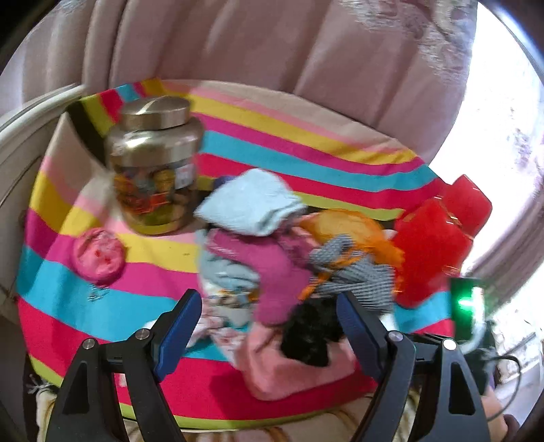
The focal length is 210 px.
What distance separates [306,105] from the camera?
1.514ft

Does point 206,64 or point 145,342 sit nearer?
point 145,342

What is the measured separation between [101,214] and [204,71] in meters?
0.394

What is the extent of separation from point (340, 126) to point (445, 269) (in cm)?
45.2

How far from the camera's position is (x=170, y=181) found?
0.658ft

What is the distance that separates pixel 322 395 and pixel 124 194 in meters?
0.309

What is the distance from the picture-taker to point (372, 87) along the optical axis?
16.57 inches

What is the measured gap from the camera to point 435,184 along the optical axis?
1.500ft

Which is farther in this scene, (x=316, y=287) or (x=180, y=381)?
(x=316, y=287)

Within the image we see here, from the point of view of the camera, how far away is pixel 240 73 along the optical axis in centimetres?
39.1

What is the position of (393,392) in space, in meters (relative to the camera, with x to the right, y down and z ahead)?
(0.036, 0.047, 0.040)

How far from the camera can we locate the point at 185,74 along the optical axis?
365 mm

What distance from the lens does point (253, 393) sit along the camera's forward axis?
0.155m

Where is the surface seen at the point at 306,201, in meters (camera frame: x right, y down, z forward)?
(0.072, -0.064, 0.409)

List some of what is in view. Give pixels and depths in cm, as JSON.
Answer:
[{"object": "light blue cloth", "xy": [250, 204], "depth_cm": 20.2}, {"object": "gold-lidded tin jar", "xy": [156, 163], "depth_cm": 17.5}, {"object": "striped tablecloth", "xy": [102, 313], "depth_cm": 16.0}]

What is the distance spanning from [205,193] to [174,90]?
0.293 meters

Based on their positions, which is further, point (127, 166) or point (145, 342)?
point (127, 166)

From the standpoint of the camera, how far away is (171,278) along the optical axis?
221mm
